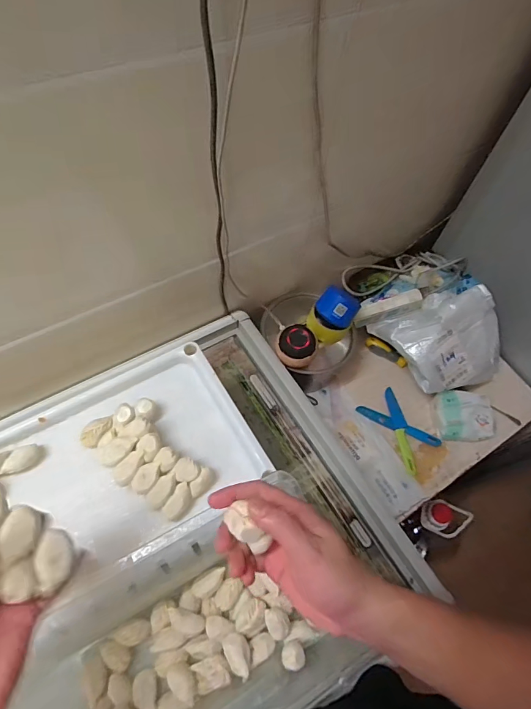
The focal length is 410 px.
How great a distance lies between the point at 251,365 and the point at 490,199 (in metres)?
0.657

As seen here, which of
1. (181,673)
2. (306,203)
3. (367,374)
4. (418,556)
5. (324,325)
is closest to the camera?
(181,673)

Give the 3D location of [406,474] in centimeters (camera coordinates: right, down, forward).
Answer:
(28.6, 24.2, 83.1)

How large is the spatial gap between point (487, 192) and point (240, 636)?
97.5 cm

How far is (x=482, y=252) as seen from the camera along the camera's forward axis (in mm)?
1000

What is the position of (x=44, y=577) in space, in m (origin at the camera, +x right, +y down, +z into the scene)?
(-0.185, 0.186, 0.344)

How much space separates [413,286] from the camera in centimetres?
92.5

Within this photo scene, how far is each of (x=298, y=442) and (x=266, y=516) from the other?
0.385 metres

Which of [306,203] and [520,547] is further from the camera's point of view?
[520,547]

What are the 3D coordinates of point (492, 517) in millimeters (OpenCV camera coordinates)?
(782, 561, 1411)

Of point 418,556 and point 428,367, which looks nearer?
point 418,556

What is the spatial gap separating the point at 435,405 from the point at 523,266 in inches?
14.08

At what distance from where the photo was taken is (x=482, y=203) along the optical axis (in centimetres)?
93.7

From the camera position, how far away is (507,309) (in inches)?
38.54

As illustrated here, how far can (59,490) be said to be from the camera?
567 mm

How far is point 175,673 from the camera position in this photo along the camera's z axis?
523 mm

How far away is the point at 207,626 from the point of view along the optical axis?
553 millimetres

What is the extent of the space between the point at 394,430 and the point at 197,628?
1.705 ft

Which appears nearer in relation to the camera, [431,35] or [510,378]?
[431,35]

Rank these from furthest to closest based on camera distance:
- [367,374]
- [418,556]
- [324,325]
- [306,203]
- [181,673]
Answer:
[367,374]
[324,325]
[306,203]
[418,556]
[181,673]

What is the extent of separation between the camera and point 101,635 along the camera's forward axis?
1.653ft

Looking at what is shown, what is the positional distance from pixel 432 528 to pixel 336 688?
884mm

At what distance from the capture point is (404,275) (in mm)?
976
